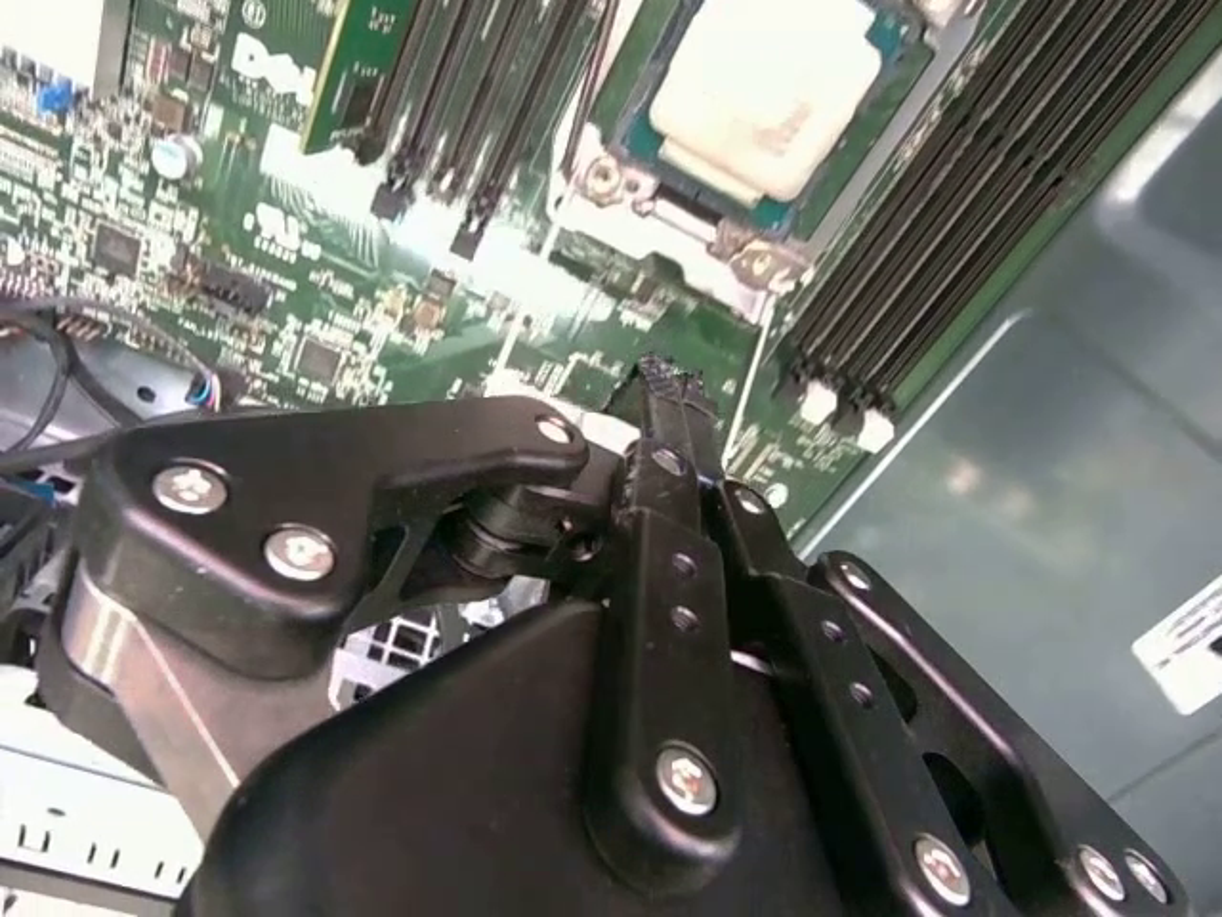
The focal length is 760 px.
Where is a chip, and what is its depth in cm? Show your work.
Location: (117, 249)
Endpoints: (92, 246), (141, 255)
Size in the image = √((141 − 92)² + (255 − 246)²) = 50 px
Actual size ≈ 1.3 cm
Depth = focal length × actual size / size in the image = 760 × 1.3 / 50 = 19.8 cm
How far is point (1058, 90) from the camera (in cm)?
17.9
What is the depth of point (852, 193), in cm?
19.2
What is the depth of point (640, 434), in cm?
14.1
